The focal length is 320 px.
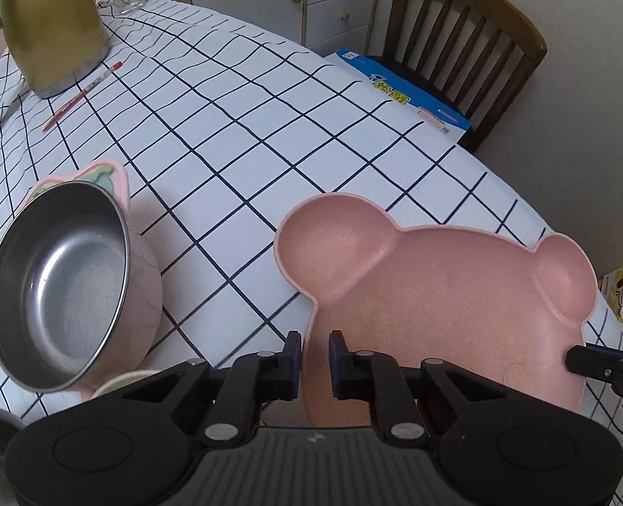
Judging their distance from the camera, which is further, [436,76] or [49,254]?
[436,76]

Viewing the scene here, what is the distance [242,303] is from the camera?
0.196 m

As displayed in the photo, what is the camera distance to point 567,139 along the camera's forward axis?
59.5cm

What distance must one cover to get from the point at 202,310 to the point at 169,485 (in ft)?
0.521

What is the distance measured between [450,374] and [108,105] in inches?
15.04

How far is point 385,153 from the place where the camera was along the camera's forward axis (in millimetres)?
247

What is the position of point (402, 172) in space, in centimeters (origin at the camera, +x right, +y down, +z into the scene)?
(7.2, -6.5, 24.0)

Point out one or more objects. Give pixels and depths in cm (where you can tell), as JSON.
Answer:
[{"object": "pink bear-shaped plate", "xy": [445, 302], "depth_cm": 18.9}, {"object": "gold thermos jug", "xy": [47, 31]}, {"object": "red pencil", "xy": [81, 95], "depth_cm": 28.0}]

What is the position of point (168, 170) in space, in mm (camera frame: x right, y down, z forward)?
(-117, -68, 234)

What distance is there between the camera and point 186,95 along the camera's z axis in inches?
10.65

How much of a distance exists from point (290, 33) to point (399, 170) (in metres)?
0.610

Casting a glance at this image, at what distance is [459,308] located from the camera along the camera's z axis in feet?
0.620

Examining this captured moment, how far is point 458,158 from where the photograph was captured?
0.251 metres

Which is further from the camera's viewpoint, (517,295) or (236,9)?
(236,9)

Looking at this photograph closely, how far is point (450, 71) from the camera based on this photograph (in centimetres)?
69.7

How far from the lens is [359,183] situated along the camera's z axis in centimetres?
23.4

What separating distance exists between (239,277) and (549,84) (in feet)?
2.771

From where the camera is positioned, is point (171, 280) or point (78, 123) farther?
point (78, 123)
